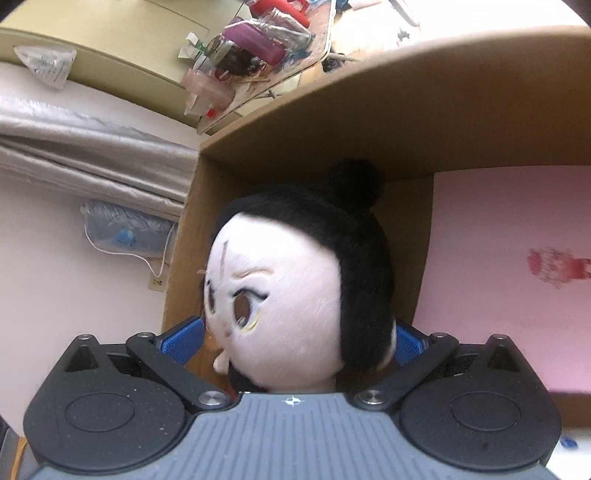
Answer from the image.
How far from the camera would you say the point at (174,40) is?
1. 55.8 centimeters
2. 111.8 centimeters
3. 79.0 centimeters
3
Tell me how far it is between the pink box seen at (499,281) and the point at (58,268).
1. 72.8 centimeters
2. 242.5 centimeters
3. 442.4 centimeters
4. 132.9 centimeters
4
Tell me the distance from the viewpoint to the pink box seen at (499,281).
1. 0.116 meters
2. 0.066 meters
1
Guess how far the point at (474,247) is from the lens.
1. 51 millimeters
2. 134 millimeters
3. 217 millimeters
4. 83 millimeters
2
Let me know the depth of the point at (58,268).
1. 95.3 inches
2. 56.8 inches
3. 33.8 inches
3
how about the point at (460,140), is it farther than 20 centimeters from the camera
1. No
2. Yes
1
